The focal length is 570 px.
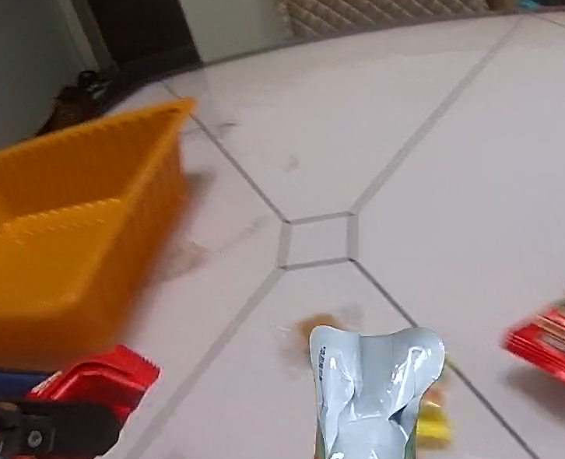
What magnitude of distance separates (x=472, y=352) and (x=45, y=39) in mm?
3108

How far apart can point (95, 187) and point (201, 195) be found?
109 millimetres

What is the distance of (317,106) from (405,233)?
0.687ft

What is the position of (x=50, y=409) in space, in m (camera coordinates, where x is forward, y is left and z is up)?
(0.165, 0.074, -0.052)

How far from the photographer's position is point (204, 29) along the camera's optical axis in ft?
5.052

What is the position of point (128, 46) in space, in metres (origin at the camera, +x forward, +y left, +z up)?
(3.218, 0.910, 1.091)

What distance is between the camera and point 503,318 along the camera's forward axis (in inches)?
11.22

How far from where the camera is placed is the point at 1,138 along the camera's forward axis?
2.472m

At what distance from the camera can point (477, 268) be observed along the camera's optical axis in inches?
12.53

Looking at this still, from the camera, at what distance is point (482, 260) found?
32.1cm

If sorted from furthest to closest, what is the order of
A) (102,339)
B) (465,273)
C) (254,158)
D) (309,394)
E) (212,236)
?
(254,158)
(212,236)
(102,339)
(465,273)
(309,394)

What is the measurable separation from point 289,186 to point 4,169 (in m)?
0.291

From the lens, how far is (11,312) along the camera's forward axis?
1.008 ft

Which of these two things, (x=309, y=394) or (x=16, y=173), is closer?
(x=309, y=394)

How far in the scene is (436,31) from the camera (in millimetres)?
606

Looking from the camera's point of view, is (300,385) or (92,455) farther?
(300,385)

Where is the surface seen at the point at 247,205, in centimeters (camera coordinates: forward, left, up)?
(43.0, 2.6, 1.8)

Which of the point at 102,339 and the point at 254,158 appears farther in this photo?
the point at 254,158

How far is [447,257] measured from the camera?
0.331 metres

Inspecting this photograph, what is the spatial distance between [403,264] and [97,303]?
182 millimetres

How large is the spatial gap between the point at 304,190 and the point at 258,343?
140 mm

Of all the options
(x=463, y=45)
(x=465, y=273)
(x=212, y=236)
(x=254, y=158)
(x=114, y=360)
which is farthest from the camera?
(x=463, y=45)

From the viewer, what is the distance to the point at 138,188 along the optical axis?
1.186 ft
